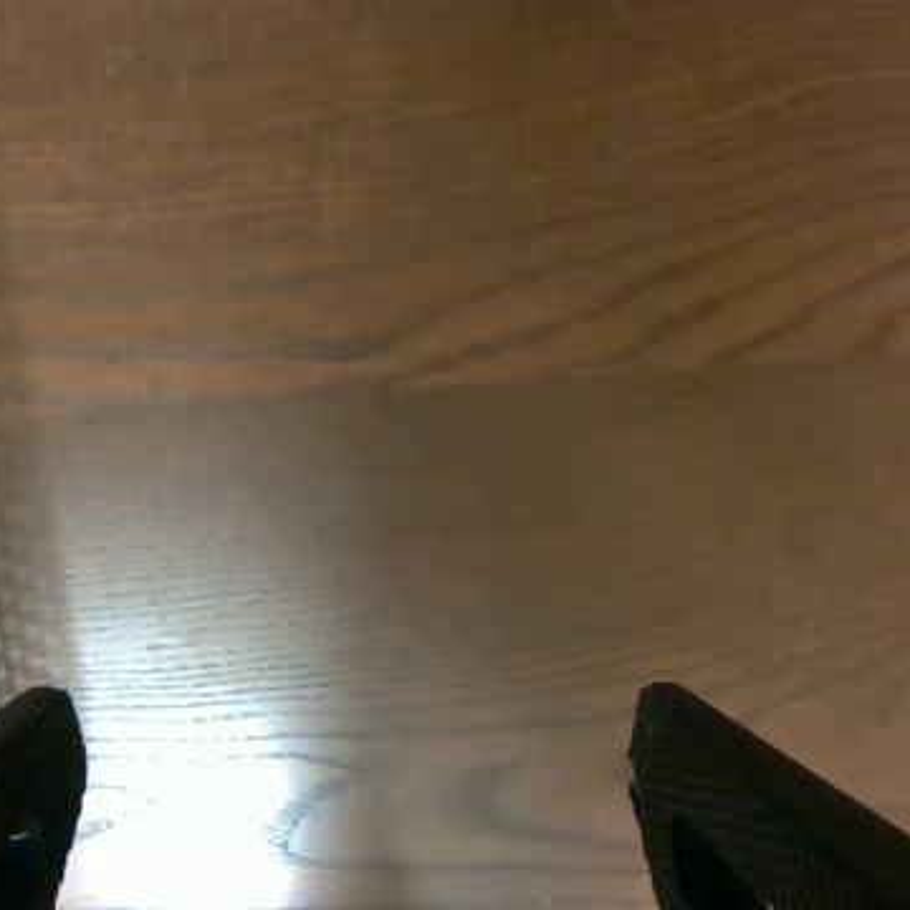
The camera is 0.36 meters above the tabletop.
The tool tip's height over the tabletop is 0.27 meters.
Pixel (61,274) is 0.00 meters above the tabletop.
